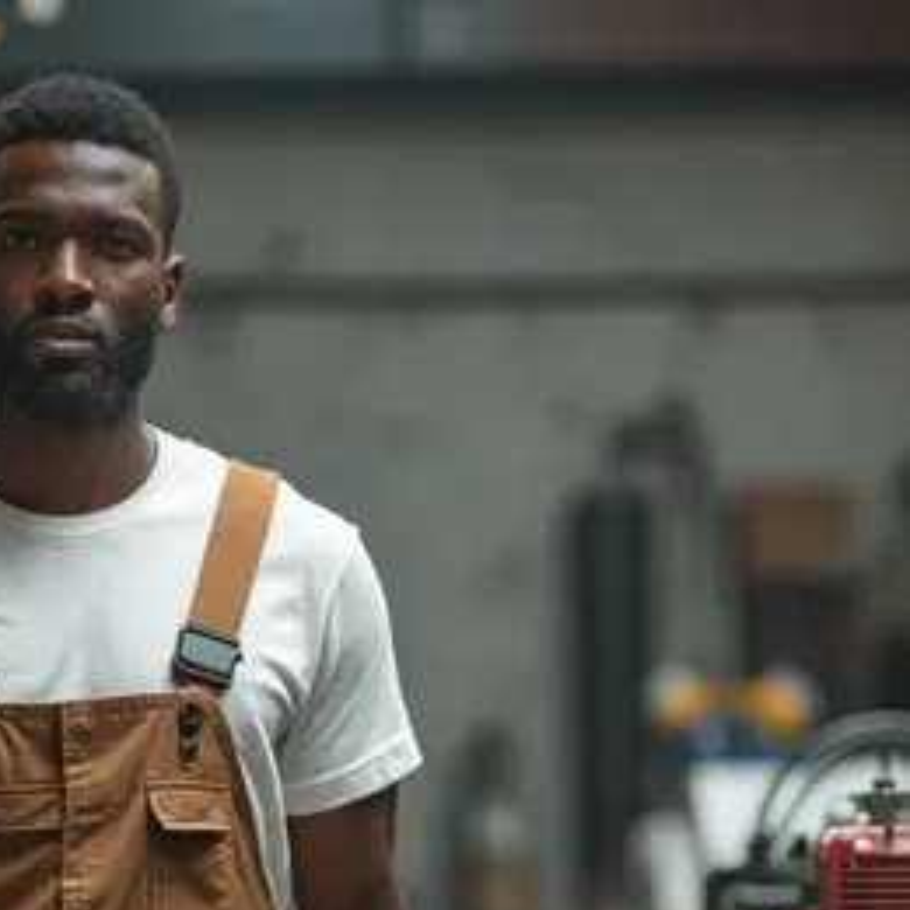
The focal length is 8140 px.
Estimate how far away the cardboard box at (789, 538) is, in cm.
1587.7
